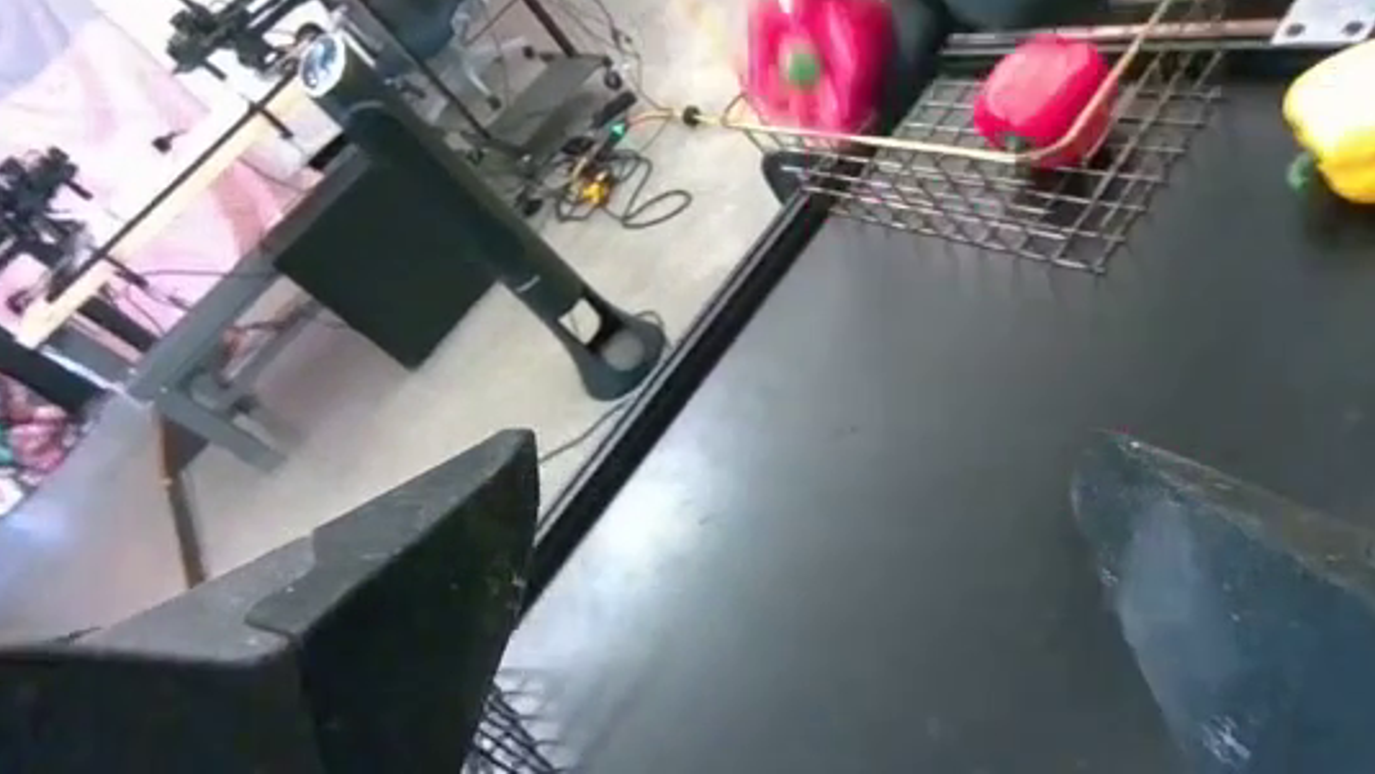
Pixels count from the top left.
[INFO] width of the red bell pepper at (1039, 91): 3.3 inches
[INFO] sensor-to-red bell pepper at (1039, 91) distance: 20.8 inches
